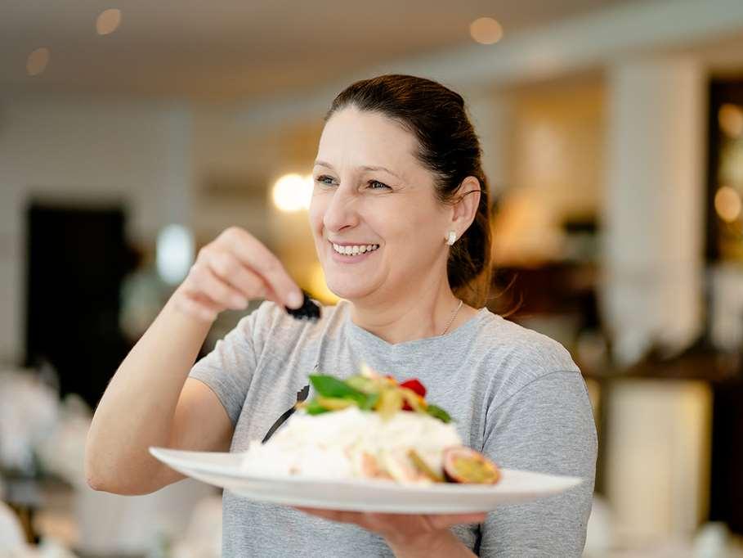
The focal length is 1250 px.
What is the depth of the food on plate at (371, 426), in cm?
114.1
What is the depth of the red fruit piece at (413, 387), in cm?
123.0
